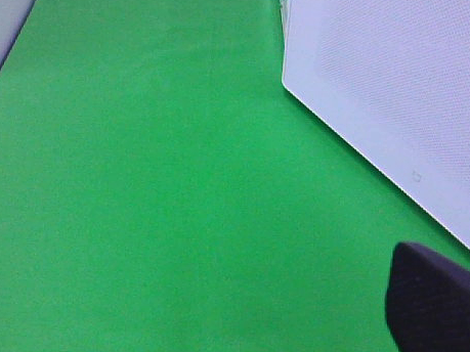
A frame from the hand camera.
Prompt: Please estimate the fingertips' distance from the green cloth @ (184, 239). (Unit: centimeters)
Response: 31.1 cm.

